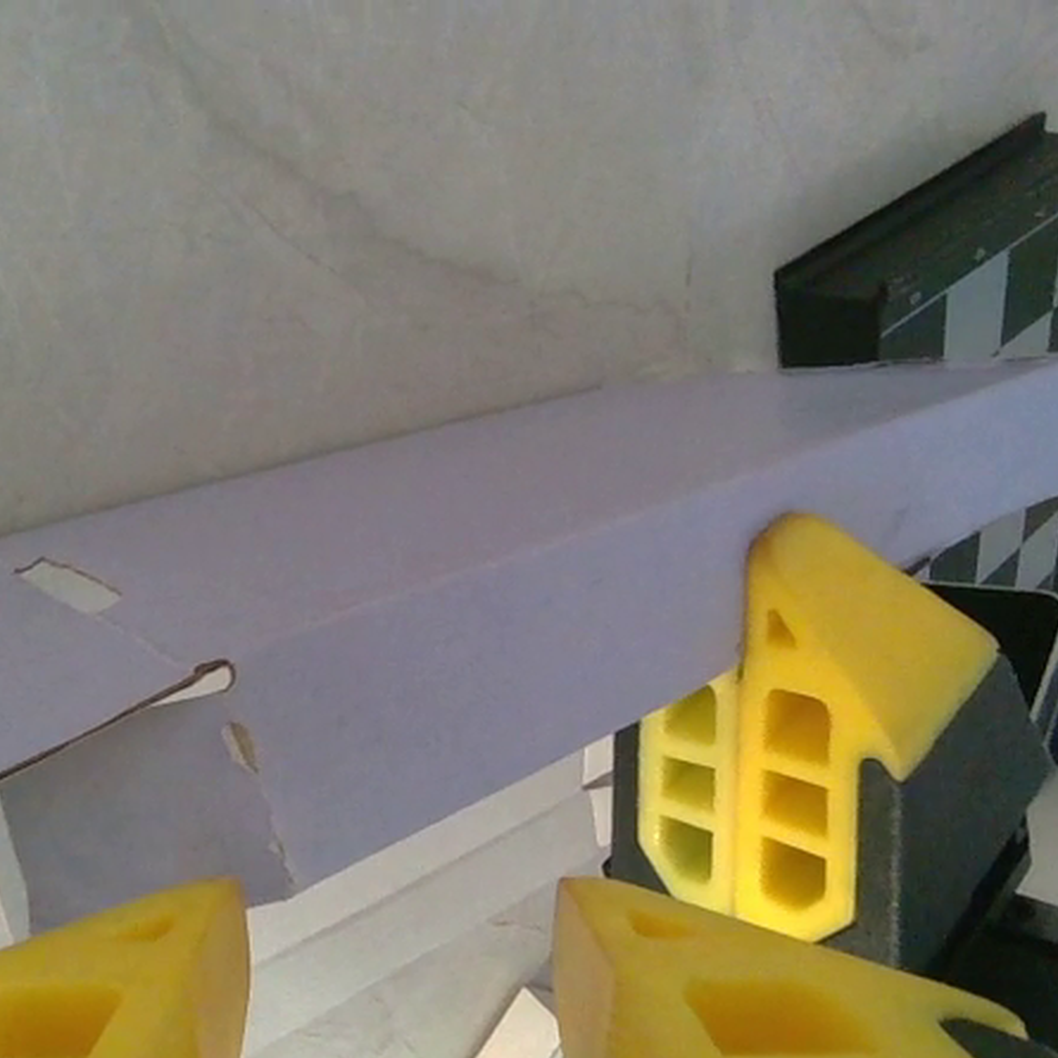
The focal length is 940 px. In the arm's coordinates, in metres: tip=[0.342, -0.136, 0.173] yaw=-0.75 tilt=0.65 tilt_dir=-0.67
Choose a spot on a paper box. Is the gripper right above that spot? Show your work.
Paper box: at (479, 571)
Where the gripper would land: (317, 847)
Gap right in the image ≈ 0.028 m
Gap up in the image ≈ 0.024 m
Image right, in the arm's axes = (cos(yaw), sin(yaw)) = (cos(-0.75), sin(-0.75)) = (0.732, -0.682)
Image up, in the arm's axes = (-sin(yaw), cos(yaw)) = (0.682, 0.732)
Move = gap right × image right + gap up × image up = 0.028 × (0.732, -0.682) + 0.024 × (0.682, 0.732) = (0.037, -0.002) m
Goal = tip + move = (0.342, -0.136) + (0.037, -0.002) = (0.379, -0.138) m
Length of the move = √(0.037² + (-0.002)²) = 0.037 m
Lined up (within 0.02 m)? 0.037 ≥ 0.02, so no
